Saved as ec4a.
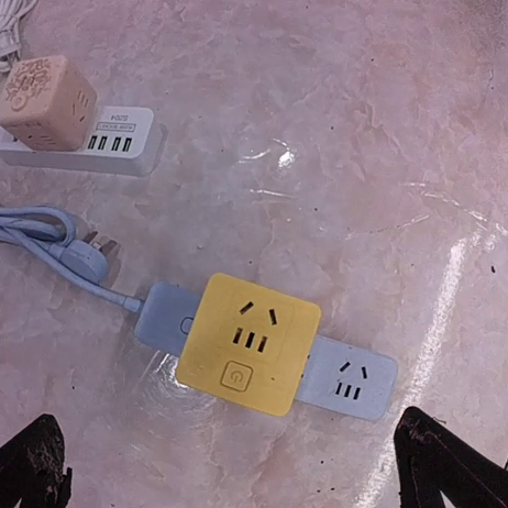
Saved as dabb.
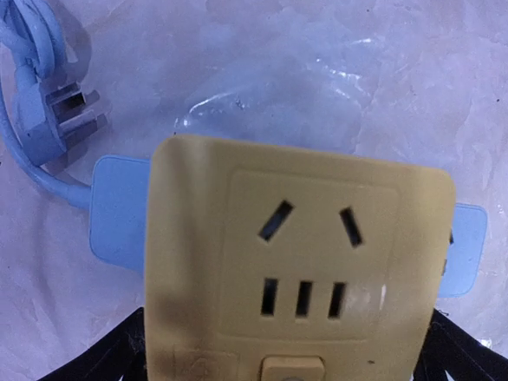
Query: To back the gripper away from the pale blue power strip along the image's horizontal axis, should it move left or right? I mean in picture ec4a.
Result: Left
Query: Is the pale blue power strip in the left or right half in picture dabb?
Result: Left
